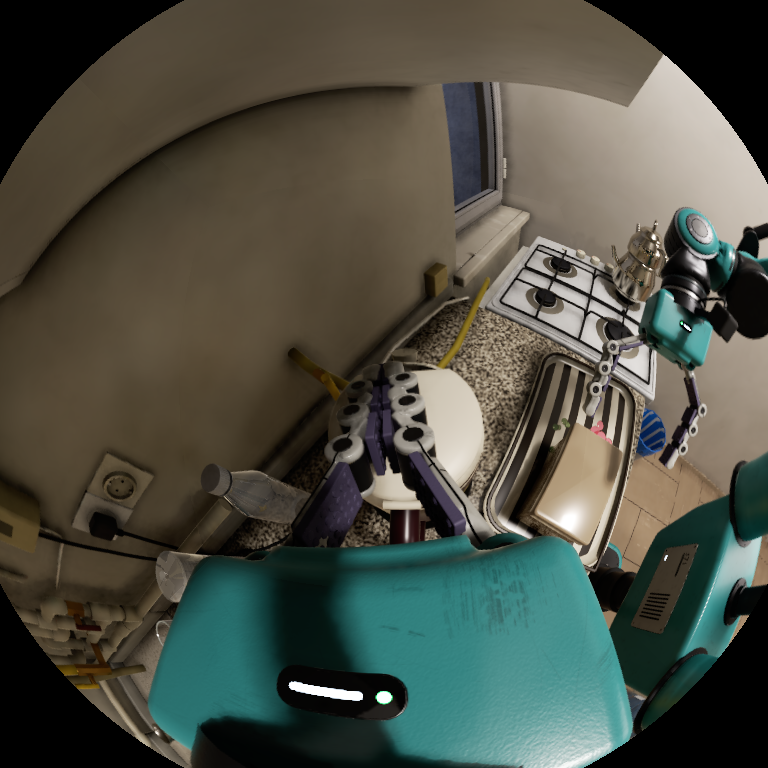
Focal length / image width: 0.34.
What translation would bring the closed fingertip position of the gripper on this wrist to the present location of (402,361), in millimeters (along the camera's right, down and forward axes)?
(18, -27, 110)

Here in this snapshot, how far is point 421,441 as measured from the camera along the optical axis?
8.6cm

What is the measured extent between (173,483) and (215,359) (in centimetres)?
20.3

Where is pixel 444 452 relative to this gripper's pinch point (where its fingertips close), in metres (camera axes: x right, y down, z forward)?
(0.045, 0.047, 0.040)

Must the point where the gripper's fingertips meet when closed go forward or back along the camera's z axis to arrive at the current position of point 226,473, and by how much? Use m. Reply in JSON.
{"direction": "forward", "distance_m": 0.077}

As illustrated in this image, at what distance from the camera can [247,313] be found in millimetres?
274

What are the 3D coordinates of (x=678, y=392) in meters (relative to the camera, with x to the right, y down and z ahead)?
(1.509, 0.044, 0.714)

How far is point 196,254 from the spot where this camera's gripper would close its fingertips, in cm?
23.3

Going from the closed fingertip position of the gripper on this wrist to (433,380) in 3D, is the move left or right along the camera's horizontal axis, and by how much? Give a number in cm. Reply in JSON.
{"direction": "right", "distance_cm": 4.3}

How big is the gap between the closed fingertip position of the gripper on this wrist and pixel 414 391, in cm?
2.4

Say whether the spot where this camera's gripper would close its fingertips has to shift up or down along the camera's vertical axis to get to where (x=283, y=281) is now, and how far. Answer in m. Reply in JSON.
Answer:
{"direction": "up", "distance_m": 0.132}

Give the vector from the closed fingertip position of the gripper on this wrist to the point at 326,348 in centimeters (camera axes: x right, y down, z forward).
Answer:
(-9.4, -6.2, 26.3)

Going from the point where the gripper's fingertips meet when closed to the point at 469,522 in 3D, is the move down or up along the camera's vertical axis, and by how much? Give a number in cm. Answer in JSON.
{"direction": "down", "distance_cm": 3.2}

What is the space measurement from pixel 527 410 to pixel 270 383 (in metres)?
0.427

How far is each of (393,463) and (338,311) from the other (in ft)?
1.093

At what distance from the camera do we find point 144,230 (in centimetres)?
13.4

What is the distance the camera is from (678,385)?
69.9 cm

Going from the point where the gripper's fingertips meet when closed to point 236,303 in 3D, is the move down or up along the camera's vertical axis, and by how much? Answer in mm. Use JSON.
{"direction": "up", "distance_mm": 97}

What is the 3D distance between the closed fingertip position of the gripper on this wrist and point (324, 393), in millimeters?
333

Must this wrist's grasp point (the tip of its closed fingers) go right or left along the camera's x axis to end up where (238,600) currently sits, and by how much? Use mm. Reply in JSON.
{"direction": "left", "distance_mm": 28}
